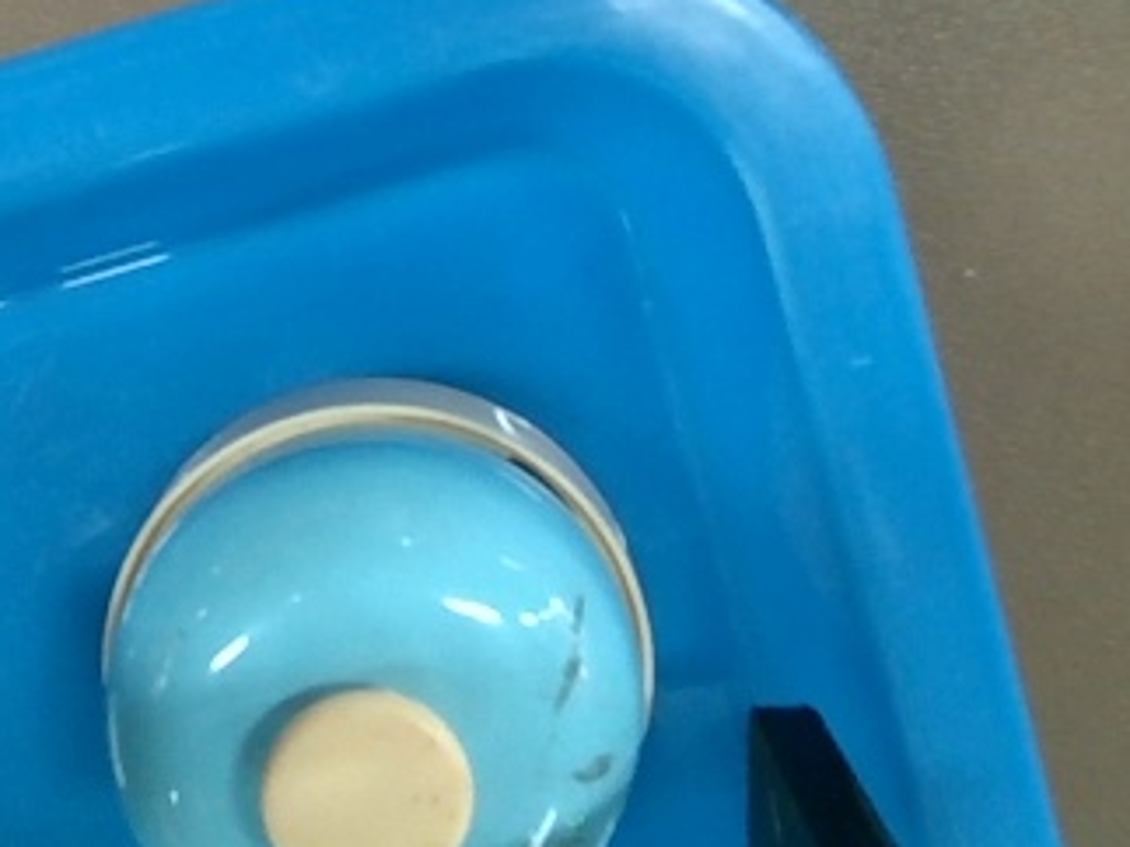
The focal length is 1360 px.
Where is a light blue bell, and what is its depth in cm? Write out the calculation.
Location: (379, 677)
Endpoints: (108, 707), (651, 653)
Size in pixels = √((651 - 108)² + (707 - 653)²) = 546 px
Physical size ≈ 5.7 cm
Depth = focal length × physical size / size in pixels = 1360 × 5.7 / 546 = 14.2 cm
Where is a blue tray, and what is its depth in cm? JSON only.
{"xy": [848, 204], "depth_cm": 13.2}
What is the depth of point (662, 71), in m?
0.131
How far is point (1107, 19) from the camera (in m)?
0.162
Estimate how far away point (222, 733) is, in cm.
13.2
